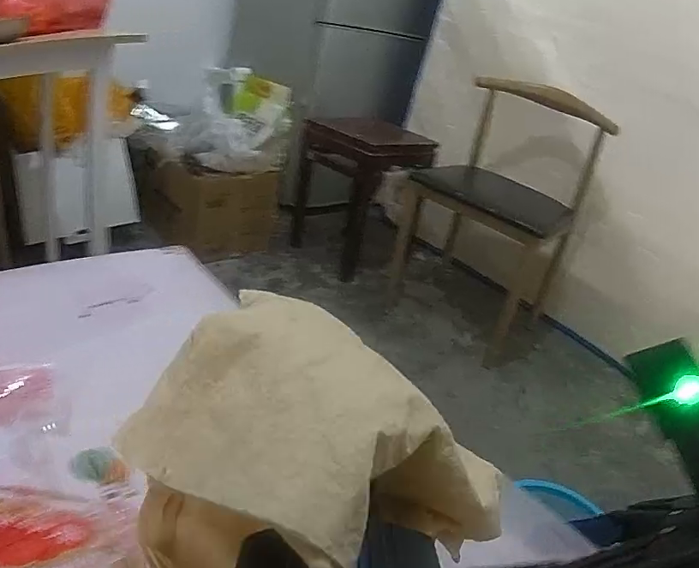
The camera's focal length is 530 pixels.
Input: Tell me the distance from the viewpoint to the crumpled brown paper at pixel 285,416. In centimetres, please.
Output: 10.2 centimetres
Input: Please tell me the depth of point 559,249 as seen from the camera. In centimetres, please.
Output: 147.6 centimetres
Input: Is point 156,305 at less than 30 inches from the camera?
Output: Yes
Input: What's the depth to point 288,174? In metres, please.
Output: 1.894 metres
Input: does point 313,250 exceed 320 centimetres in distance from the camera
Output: No
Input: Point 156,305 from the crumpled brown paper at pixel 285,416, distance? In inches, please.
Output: 17.4 inches
